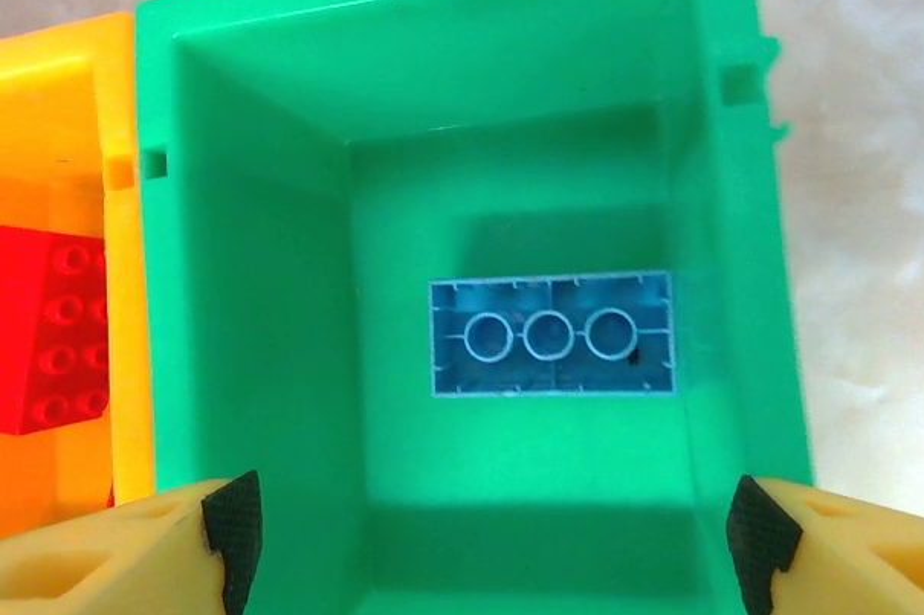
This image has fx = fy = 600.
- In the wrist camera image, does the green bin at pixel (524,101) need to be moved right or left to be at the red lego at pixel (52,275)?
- Left
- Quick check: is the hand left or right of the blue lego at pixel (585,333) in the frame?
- Left
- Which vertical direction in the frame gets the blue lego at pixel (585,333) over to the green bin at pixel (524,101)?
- Up
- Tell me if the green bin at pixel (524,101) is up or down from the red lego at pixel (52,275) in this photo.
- Up
